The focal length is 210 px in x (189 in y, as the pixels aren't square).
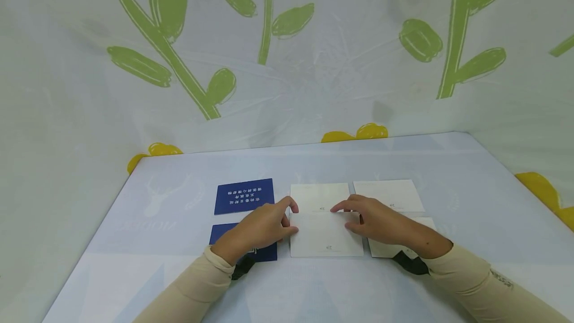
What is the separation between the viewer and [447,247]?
0.308 m

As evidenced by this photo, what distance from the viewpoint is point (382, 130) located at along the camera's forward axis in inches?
24.57

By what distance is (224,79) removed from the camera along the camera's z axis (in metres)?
0.491

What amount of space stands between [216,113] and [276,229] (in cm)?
36.6

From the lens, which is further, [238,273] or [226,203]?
[226,203]

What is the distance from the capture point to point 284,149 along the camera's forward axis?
2.045 feet

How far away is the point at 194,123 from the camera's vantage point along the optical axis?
567mm

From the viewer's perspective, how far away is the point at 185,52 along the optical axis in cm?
43.6

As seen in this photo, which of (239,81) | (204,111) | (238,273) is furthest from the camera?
(204,111)

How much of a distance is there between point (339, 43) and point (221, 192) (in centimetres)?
47.0

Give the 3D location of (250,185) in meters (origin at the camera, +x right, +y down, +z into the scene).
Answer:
(-0.098, 0.071, 0.543)

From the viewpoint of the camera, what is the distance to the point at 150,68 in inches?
17.98

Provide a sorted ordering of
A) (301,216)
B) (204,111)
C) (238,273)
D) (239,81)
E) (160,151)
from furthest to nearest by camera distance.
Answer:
(160,151), (204,111), (239,81), (301,216), (238,273)

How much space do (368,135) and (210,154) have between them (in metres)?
0.481

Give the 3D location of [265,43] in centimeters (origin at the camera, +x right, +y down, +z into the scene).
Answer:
(-4.8, -27.2, 43.9)

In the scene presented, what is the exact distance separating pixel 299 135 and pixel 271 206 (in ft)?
0.958

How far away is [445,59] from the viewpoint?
488 millimetres

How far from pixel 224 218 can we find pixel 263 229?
164 millimetres

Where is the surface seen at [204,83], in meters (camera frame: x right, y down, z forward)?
(-0.198, -0.201, 0.493)

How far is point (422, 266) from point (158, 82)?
67.1 centimetres

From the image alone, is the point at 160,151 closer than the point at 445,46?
No

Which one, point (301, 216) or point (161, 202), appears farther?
point (161, 202)

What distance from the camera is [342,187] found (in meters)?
0.520
